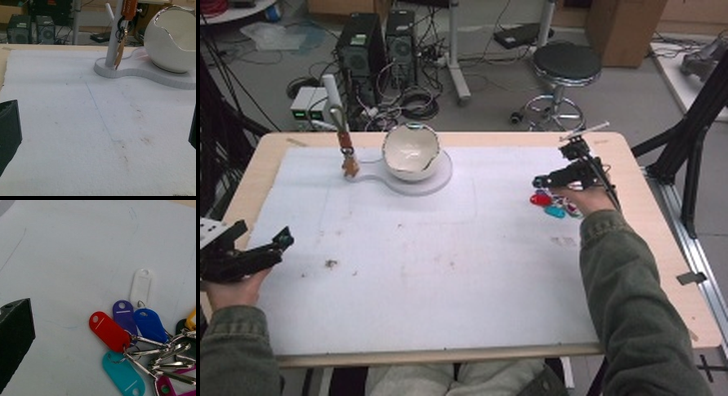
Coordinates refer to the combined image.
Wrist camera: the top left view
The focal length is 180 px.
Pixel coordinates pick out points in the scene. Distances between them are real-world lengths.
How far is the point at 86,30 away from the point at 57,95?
240.1 cm

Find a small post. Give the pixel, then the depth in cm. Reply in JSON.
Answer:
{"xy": [114, 37], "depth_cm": 30.1}

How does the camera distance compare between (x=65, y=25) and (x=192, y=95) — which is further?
(x=65, y=25)

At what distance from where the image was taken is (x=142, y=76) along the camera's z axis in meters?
0.35

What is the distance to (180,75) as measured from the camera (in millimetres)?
353

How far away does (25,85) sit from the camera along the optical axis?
0.888 feet

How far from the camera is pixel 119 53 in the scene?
0.965 feet

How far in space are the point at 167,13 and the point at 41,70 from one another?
0.27 m

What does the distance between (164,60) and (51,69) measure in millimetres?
209

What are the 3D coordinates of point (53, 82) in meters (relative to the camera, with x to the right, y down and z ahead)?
(-0.073, -0.025, 0.288)

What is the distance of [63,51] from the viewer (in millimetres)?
392

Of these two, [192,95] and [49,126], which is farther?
[192,95]

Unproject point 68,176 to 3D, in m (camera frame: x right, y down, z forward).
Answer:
(-0.029, 0.075, 0.167)

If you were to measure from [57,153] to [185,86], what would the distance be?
266 mm

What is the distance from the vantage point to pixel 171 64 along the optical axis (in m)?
0.33

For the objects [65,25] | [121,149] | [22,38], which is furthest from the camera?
[65,25]

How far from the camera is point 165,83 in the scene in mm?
338

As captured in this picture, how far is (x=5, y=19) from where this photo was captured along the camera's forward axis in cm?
202.3
